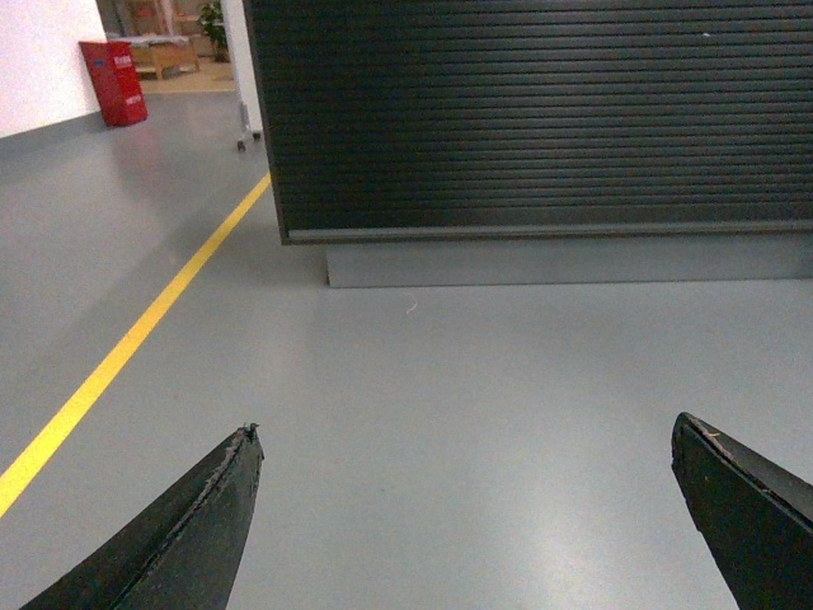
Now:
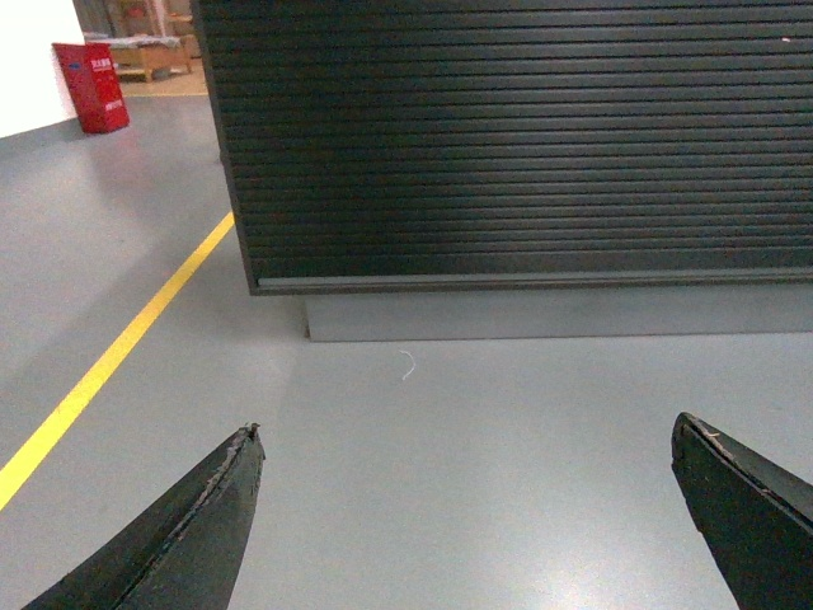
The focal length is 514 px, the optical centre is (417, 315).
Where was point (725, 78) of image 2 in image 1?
[672, 60]
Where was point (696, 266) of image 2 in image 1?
[656, 218]
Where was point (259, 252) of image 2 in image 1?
[291, 207]
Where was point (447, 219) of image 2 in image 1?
[449, 178]
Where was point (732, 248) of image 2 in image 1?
[684, 203]
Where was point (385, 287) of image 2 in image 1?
[397, 238]
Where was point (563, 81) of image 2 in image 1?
[541, 63]
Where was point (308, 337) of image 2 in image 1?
[327, 284]
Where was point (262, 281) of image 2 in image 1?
[292, 233]
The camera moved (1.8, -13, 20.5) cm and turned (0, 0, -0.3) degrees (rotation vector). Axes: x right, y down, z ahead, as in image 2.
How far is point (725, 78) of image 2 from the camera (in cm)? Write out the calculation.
In image 1: (672, 60)
Lens distortion: small
With the camera's turn undone = (672, 60) rotated by (0, 0, 0.3) degrees = (673, 61)
Shift in x = 673 − 725 = -52 px
Pixels from centre = 673 − 417 = 256 px
Depth = (focal length × move right − pixels from centre × move ahead) / shift = (514 × 1.8 − 256 × 20.5) / (-52) = (925.2 − 5248) / (-52) = -4322.8 / (-52) = 83.1 cm
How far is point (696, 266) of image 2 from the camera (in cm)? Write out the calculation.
In image 1: (656, 218)
Lens distortion: small
With the camera's turn undone = (656, 218) rotated by (0, 0, 0.3) degrees = (657, 219)
Shift in y = 219 − 266 = -47 px
Pixels from centre = 219 − 315 = -96 px
Depth = (focal length × move down − pixels from centre × move ahead) / shift = (514 × (-13) − (-96) × 20.5) / (-47) = (-6682 − (-1968)) / (-47) = -4714 / (-47) = 100.3 cm
